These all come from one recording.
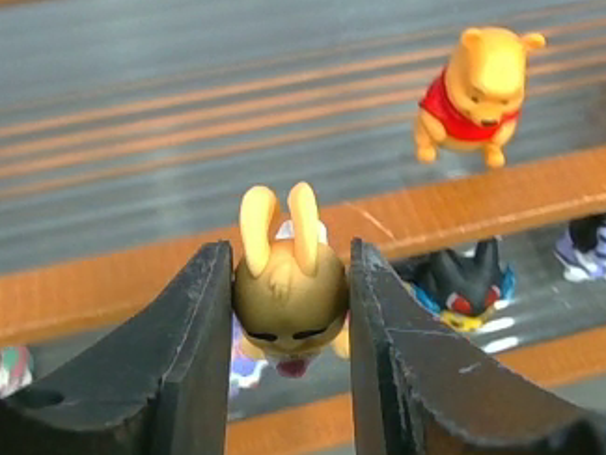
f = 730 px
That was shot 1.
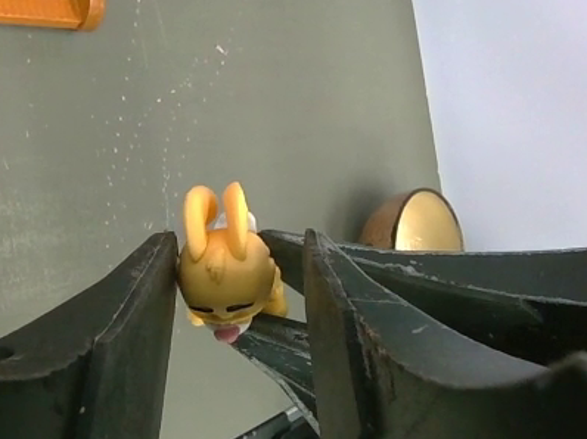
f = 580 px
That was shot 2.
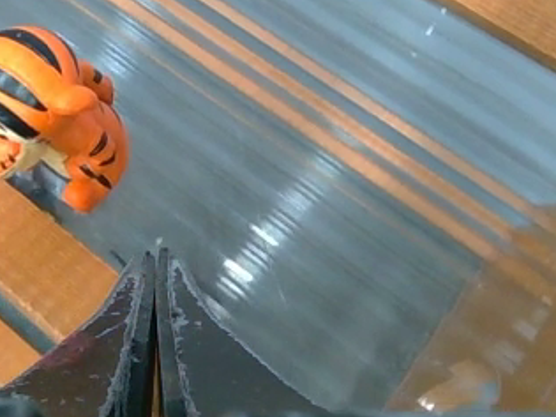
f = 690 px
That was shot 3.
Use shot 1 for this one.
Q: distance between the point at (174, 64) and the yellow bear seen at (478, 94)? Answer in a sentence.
The estimated distance from the yellow bear seen at (478, 94) to the point at (174, 64) is 108 mm.

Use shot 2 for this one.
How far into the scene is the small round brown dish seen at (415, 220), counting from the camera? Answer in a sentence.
The small round brown dish seen at (415, 220) has a depth from the camera of 569 mm.

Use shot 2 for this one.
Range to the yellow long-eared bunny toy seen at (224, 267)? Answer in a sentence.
The yellow long-eared bunny toy seen at (224, 267) has a depth from the camera of 136 mm.

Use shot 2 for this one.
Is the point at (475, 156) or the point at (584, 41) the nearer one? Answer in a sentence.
Of the point at (475, 156) and the point at (584, 41), the lower depth value goes to the point at (584, 41).

